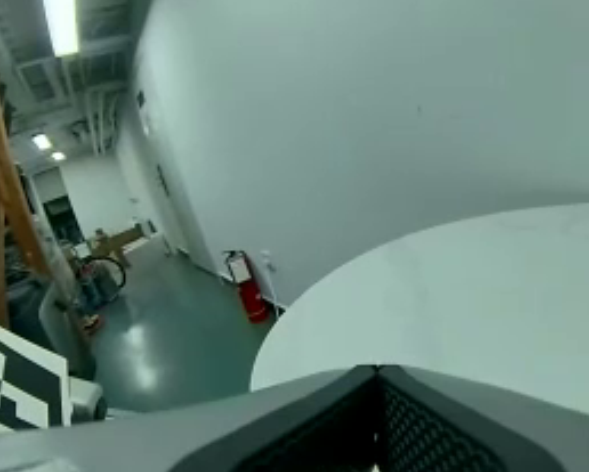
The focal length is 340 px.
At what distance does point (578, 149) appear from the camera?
425mm

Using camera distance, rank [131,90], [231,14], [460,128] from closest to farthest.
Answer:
[460,128] → [231,14] → [131,90]

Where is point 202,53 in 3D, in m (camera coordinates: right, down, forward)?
(-0.479, -0.862, 1.572)

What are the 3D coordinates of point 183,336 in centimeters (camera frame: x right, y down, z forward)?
(-75.2, 66.8, 234.3)

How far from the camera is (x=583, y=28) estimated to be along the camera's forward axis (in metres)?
0.340

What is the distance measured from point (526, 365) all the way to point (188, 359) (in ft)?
6.826

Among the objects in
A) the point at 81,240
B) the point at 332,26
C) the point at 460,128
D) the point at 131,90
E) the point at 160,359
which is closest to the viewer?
the point at 460,128

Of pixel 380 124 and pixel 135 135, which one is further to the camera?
pixel 135 135

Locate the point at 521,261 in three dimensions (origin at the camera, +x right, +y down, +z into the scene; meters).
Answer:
(0.287, 0.038, 0.380)

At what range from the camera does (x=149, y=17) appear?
7.069ft

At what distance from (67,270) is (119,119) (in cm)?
234.3

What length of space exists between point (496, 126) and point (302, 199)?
0.809m

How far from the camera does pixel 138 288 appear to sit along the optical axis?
3715mm

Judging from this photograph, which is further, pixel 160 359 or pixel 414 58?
pixel 160 359

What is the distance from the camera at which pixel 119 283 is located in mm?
3722

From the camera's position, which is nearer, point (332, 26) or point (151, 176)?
point (332, 26)

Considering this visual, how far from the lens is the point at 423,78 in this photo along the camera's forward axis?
24.99 inches

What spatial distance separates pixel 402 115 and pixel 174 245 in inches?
159.33

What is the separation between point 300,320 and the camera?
47.1cm

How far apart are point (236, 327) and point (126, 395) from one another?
0.754 metres

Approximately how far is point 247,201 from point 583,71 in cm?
151.9

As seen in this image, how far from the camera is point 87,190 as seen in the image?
464.5 cm

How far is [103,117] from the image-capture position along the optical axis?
4303 mm
